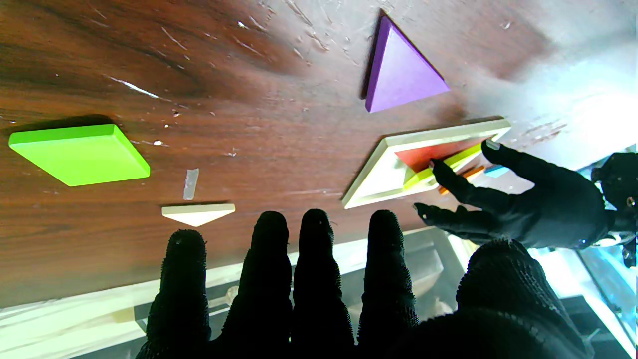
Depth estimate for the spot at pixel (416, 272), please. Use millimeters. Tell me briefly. 868 millimeters from the camera.
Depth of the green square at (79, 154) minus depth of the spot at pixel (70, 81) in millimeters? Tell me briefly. Roughly 29 millimeters.
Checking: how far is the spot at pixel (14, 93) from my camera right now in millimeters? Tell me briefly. That's 122 millimeters.
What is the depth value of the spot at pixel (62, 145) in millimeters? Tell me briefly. The spot at pixel (62, 145) sits about 144 millimeters away.
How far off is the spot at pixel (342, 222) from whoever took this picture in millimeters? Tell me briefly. Roughly 525 millimeters.
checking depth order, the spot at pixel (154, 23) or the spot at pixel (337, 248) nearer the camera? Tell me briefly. The spot at pixel (154, 23) is the nearer one.
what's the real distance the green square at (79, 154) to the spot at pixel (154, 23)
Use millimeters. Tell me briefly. About 93 millimeters, straight-line.
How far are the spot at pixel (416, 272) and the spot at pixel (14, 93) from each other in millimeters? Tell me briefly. Estimated: 938 millimeters.
